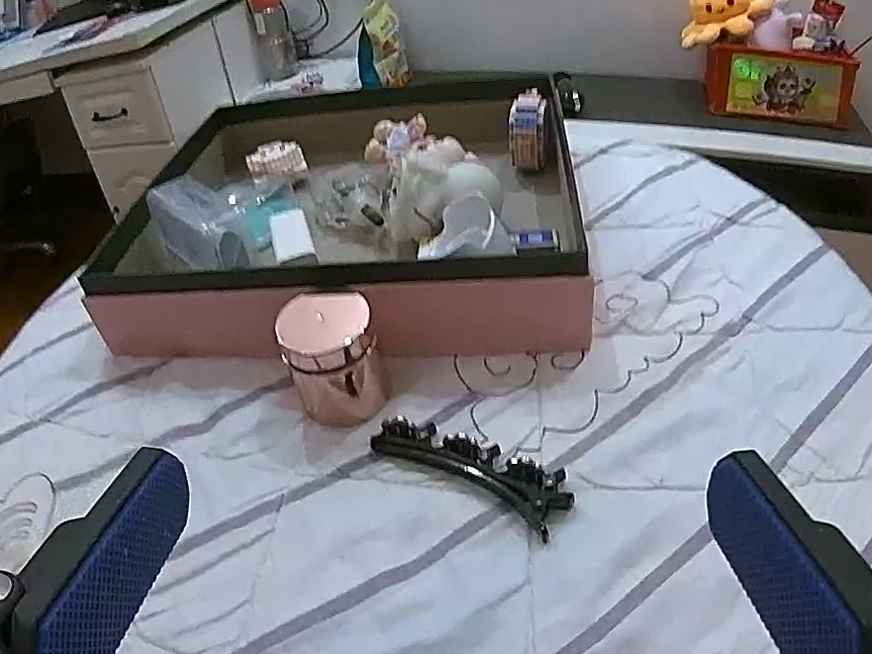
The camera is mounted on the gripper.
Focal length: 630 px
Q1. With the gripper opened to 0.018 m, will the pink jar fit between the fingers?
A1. Nope

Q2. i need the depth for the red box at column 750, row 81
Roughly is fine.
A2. 1.12 m

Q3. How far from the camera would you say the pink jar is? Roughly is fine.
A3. 0.27 m

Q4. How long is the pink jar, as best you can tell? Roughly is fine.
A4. 0.06 m

